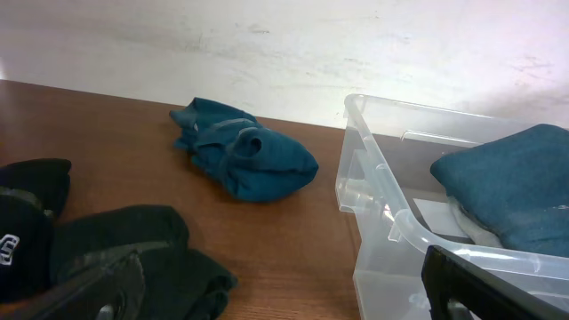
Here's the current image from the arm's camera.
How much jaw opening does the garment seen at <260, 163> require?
10.6 centimetres.
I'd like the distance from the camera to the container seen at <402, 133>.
41.3 centimetres.
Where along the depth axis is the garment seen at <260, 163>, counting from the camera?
35.9 centimetres.
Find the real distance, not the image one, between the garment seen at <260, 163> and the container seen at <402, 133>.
21.0 centimetres.
